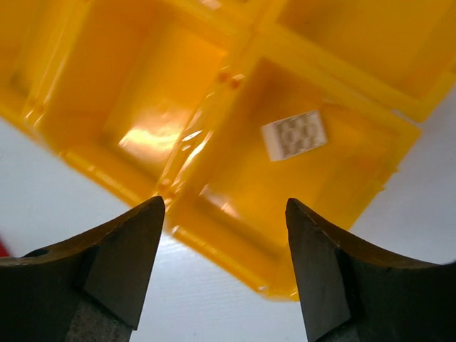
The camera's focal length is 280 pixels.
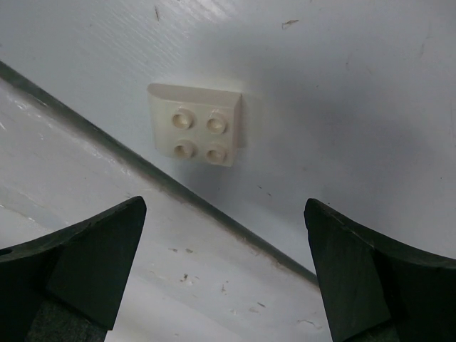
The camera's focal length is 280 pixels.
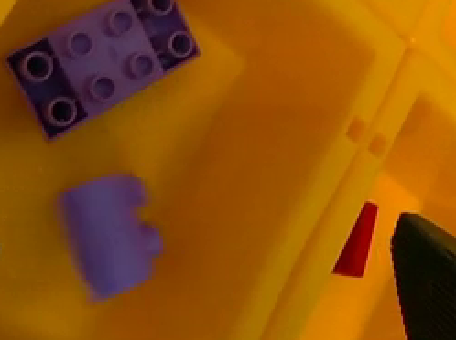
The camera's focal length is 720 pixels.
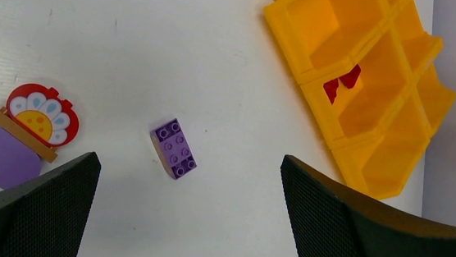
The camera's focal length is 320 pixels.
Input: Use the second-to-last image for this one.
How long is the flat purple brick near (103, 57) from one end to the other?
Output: 6.1 centimetres.
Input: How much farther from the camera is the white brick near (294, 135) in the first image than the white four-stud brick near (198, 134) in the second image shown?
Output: 8.9 centimetres.
